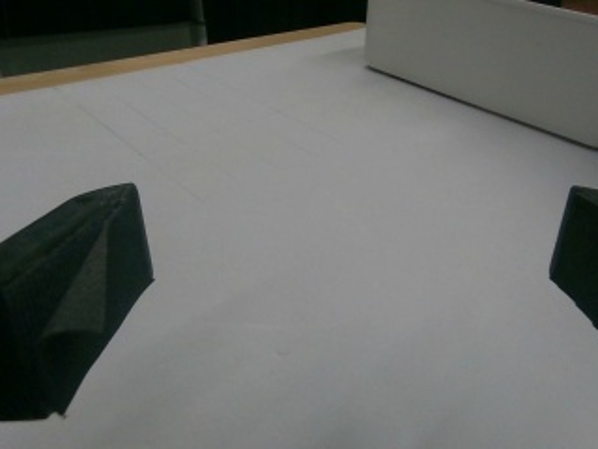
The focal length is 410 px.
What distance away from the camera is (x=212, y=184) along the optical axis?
10.20 inches

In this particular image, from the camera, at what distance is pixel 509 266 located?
0.210 metres

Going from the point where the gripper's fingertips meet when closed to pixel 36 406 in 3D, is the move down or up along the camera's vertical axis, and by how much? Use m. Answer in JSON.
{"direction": "down", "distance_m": 0.031}

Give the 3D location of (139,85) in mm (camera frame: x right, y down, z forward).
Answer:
(-144, -126, 380)

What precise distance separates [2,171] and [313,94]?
248mm

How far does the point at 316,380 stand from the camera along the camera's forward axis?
15.6cm

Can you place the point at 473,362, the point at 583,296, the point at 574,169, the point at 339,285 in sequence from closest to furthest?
the point at 583,296 < the point at 473,362 < the point at 339,285 < the point at 574,169

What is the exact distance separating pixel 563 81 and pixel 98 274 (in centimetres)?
36.5

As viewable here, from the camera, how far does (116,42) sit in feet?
5.404

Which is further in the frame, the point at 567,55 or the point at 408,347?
the point at 567,55

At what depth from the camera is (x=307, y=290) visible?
19.2cm

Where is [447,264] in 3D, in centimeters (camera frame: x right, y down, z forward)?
(7.9, 2.1, 21.0)

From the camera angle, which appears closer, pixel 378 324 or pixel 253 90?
pixel 378 324

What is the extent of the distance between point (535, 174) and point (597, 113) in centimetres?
8.1

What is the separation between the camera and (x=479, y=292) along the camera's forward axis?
195 mm

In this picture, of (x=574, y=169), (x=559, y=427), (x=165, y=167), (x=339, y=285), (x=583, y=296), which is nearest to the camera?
(x=583, y=296)

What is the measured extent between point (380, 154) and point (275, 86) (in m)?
0.151

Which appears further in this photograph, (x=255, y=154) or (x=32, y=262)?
(x=255, y=154)

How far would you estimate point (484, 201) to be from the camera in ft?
0.844

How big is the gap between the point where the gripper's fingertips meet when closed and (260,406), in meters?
0.086

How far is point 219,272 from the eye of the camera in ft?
0.656

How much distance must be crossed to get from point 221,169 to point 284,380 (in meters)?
0.159

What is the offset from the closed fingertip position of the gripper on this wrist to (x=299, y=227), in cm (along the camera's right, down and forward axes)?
(-1.2, 0.6, 12.2)

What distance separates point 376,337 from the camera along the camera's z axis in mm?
172

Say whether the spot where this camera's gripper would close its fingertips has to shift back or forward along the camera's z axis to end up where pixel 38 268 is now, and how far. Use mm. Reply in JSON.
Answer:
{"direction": "back", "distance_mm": 47}

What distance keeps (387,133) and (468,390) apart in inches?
8.81

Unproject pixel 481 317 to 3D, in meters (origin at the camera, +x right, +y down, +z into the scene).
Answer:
(0.085, 0.043, 0.183)
